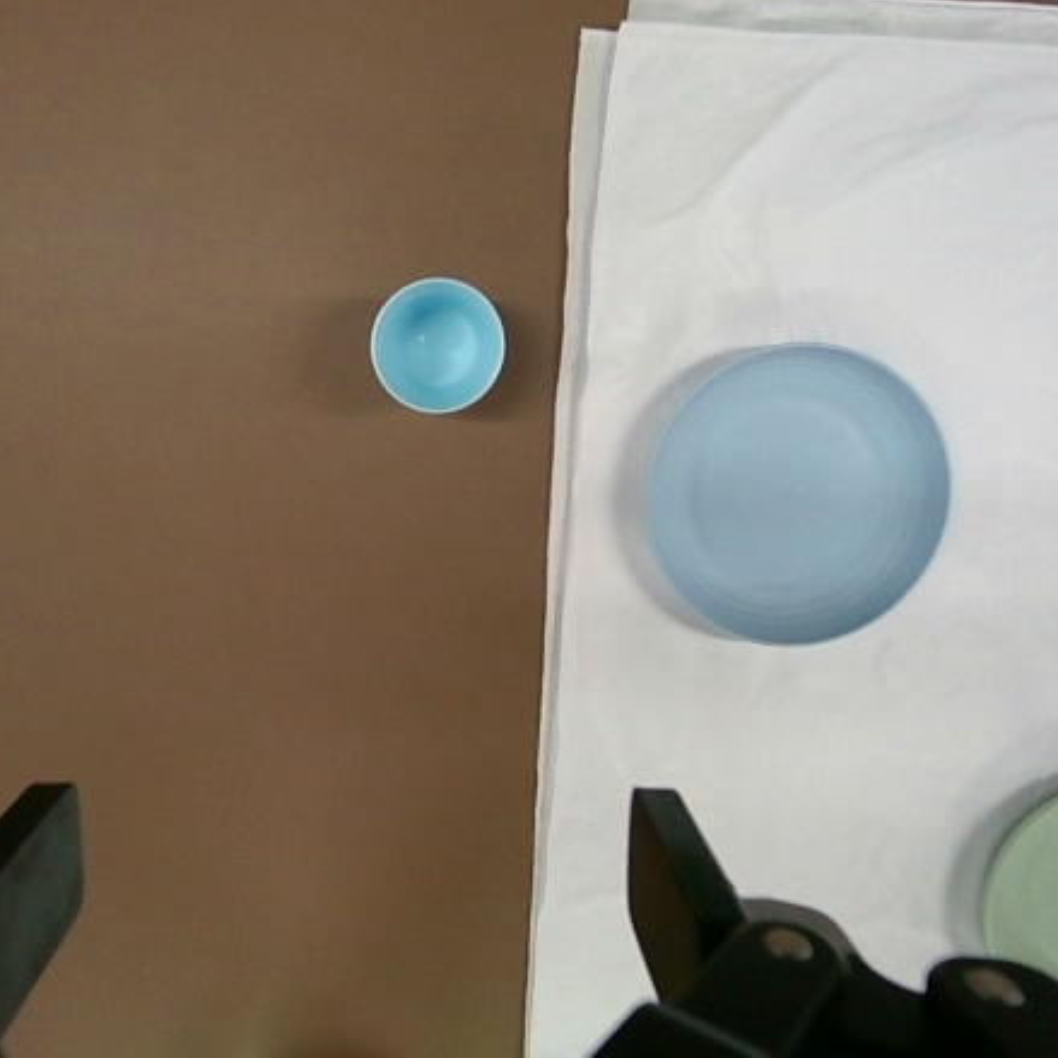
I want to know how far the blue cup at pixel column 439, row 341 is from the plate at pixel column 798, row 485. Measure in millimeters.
256 millimetres
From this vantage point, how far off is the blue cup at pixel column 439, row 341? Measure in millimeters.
607 millimetres
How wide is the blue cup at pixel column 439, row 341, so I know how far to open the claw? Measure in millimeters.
83 millimetres
